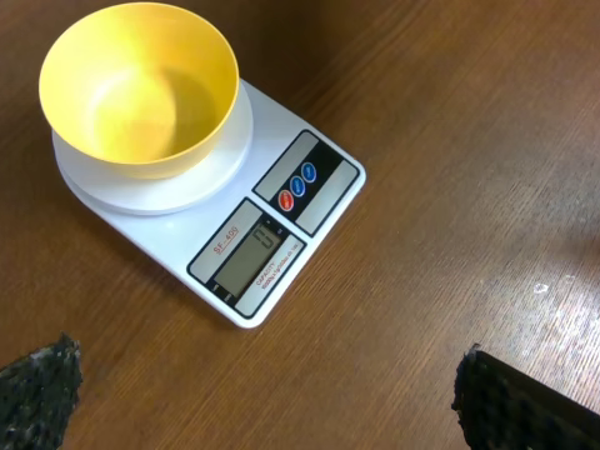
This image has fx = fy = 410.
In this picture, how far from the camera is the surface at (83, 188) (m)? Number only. 0.269
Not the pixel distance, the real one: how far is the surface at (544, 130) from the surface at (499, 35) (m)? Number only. 0.107
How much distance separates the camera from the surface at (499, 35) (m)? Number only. 0.402
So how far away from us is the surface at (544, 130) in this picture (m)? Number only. 0.371
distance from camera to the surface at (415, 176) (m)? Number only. 0.339
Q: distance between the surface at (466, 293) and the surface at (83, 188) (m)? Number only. 0.287
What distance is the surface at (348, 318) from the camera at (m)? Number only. 0.294
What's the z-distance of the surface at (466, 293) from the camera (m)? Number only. 0.312
